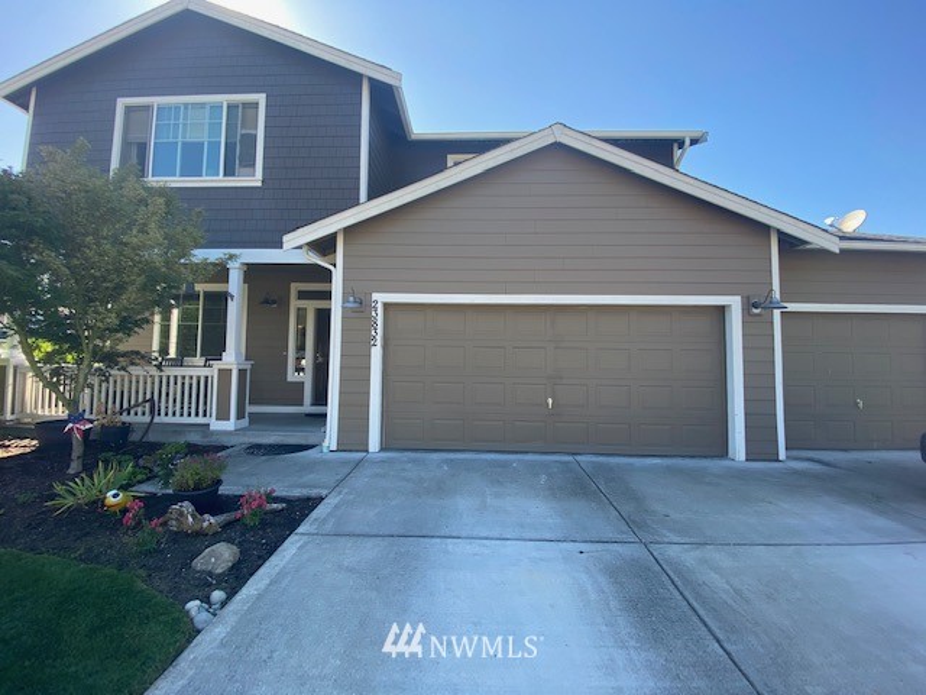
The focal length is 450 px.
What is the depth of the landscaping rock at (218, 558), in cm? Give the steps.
Edges: (201, 573), (234, 544)
Actual span ≈ 31.9 cm
Span in pixels = sqrt((234 - 201)^2 + (573 - 544)^2) = 44 px
Distance from the camera = focal length * actual span / span in pixels = 450 * 31.9 / 44 = 326.2 cm
